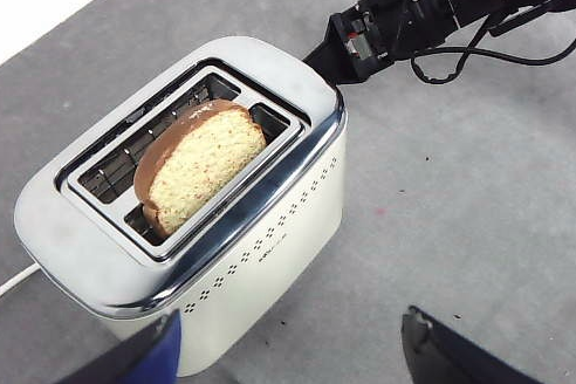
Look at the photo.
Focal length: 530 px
which is bigger, the bread or the toaster, in real life? Format: JSON
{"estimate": "toaster"}
The bread doesn't move. Which direction in the frame, up or down, does the toaster have to travel to reach it? Format: JSON
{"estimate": "up"}
